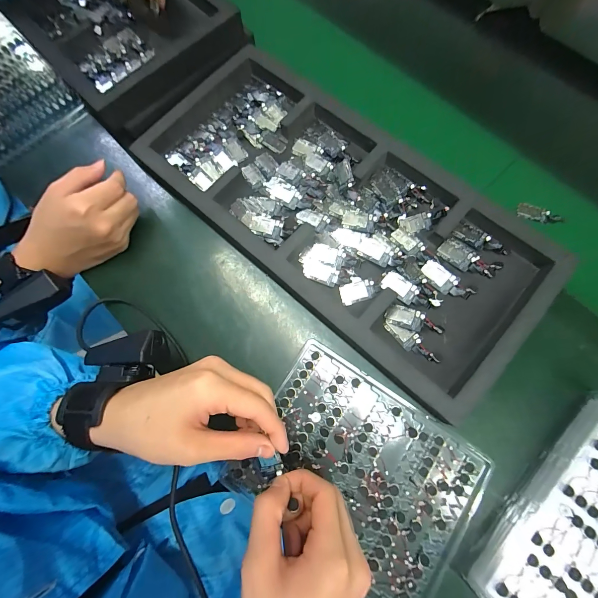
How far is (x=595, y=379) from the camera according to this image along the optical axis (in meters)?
0.295

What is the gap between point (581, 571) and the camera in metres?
0.237

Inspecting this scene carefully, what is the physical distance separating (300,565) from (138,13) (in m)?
0.639

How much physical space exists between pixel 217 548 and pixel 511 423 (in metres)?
0.366

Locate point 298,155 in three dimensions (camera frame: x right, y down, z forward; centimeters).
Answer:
(-0.1, -18.4, 37.4)

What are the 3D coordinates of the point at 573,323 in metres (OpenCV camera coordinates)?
(0.294, 0.026, 0.311)

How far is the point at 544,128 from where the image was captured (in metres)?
0.512

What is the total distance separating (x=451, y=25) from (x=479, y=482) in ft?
2.298

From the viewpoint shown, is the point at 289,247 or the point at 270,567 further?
the point at 289,247

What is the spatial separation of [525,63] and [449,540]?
2.251 ft

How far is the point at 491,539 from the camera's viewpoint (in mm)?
259

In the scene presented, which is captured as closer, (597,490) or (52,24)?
(597,490)

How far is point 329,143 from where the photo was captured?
0.372 m

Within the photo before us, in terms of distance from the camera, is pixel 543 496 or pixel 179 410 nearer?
pixel 179 410

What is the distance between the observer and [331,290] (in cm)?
32.3

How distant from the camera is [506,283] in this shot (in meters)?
0.317

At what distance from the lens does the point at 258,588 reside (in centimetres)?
18.1

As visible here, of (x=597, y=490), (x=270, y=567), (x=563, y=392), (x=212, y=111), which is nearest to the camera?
(x=270, y=567)

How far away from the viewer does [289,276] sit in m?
0.321

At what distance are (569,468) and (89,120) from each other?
0.690 meters

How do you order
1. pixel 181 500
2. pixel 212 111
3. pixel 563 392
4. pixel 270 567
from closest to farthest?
pixel 270 567 → pixel 563 392 → pixel 181 500 → pixel 212 111

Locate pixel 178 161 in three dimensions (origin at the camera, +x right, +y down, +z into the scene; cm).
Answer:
(-15.6, -17.8, 37.7)

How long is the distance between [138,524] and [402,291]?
38.7cm
